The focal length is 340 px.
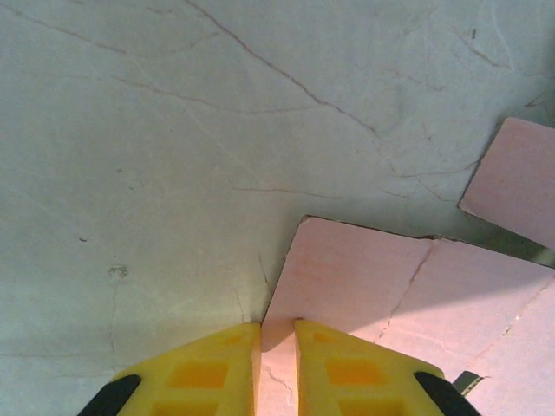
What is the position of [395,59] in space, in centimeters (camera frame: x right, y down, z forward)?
(2.4, -2.9, 6.5)

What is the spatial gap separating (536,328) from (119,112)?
11.5cm

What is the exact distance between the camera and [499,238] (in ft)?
0.316

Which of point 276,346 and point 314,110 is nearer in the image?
point 314,110

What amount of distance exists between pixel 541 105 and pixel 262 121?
0.216 feet

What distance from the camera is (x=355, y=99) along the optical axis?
0.067m

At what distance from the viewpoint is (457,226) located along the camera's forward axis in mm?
90

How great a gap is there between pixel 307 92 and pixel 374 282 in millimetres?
49

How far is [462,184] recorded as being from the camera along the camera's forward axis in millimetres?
84

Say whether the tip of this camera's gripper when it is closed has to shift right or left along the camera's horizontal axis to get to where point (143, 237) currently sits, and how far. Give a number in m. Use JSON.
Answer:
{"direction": "left", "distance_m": 0.028}

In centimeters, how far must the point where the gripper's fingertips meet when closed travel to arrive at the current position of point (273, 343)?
0.2

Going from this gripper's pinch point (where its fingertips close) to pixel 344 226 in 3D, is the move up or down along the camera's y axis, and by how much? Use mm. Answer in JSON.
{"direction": "up", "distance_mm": 31}

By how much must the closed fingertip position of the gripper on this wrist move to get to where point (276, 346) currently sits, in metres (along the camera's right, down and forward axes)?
(0.000, 0.003, 0.001)

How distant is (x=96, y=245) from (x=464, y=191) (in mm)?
86

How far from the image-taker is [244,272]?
81mm

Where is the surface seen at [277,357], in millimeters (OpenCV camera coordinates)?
(2, 42, 96)

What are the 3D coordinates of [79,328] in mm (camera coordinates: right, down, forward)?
(-45, 28, 78)

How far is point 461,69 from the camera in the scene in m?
0.069

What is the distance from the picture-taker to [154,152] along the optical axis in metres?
0.063

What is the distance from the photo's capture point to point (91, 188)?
0.208ft

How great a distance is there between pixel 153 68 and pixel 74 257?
0.136 feet

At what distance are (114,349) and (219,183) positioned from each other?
5.1 centimetres

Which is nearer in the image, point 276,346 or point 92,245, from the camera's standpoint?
point 92,245

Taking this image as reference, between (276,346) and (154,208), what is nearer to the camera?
(154,208)

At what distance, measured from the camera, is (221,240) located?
0.075 metres
